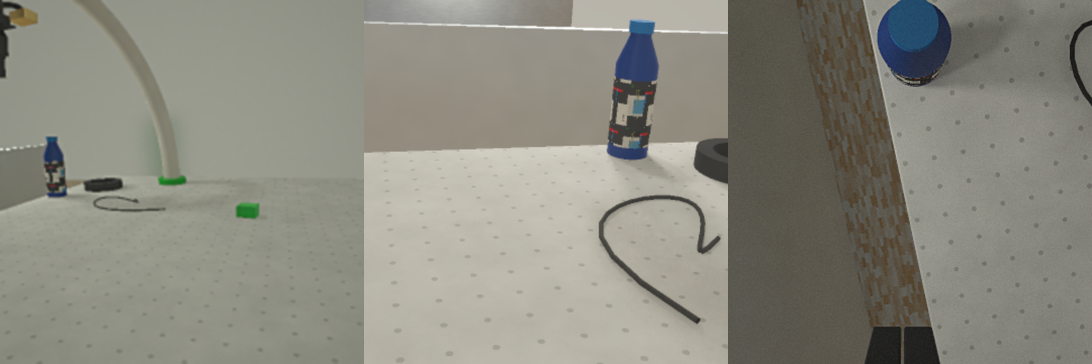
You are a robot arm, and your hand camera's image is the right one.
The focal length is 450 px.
Length of the straight line joining the spot at pixel (867, 157) and the spot at pixel (941, 182), in cm? Digits only. -> 76.8
Judge whether the bottle @ (914, 37) lies more than 20 centimeters away from the camera. -> Yes.
Tell me the distance between the bottle @ (914, 37) and the spot at pixel (863, 170). Answer in cm. Digits only. -> 94.6
How far are the spot at pixel (896, 80) and the spot at pixel (772, 171) from each other, in cm? Digits only. -> 37.9
Depth estimate for the spot at pixel (896, 80), please. Answer in cm. Digits only. -> 43.1
What depth does the camera see the spot at pixel (917, 247) at, in cm? Digits only. -> 45.4
